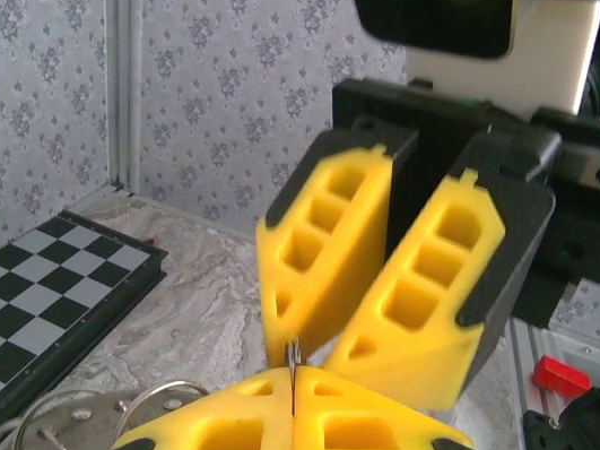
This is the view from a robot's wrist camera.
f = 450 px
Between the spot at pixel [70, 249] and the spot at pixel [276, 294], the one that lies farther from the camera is the spot at pixel [70, 249].
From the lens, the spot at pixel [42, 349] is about 45.1 cm away.
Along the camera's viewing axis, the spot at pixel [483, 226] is 10.6 cm out.
